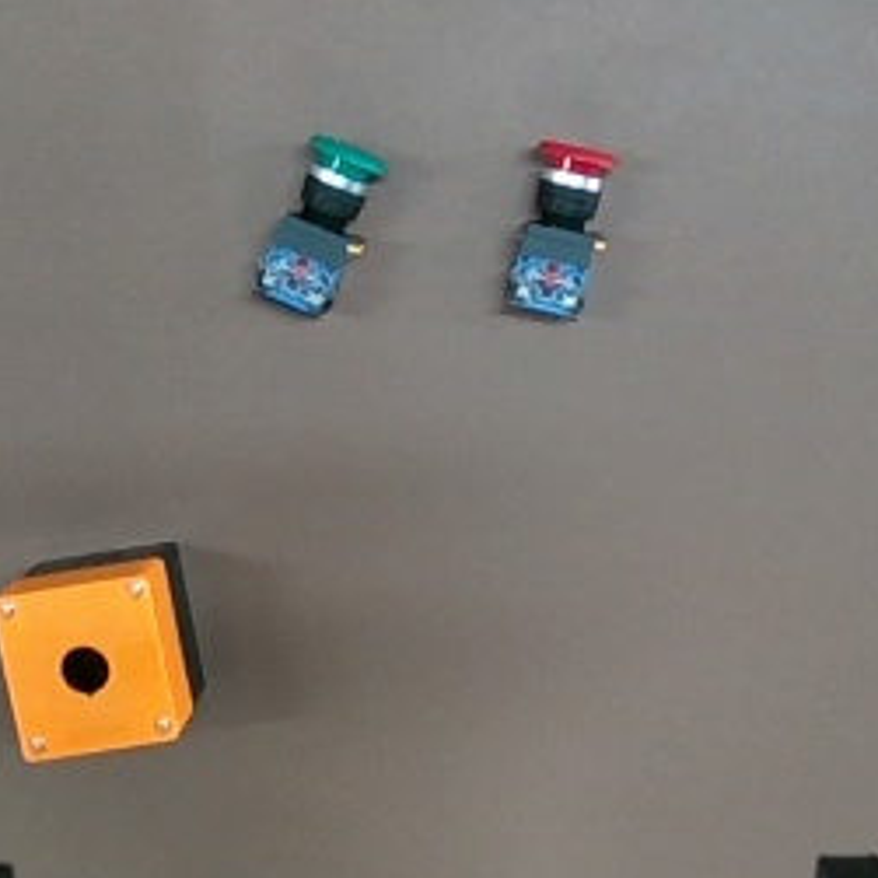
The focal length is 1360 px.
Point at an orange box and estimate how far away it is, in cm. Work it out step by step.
Location: (92, 631)
Opposite edges: (3, 673), (195, 634)
Span in the image = √((195 - 3)² + (673 - 634)²) = 196 px
True span ≈ 8.7 cm
Depth = focal length · true span / span in the image = 1360 · 8.7 / 196 = 60.4 cm
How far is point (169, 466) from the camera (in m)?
0.658
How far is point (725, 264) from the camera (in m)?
0.650
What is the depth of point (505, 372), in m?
0.655
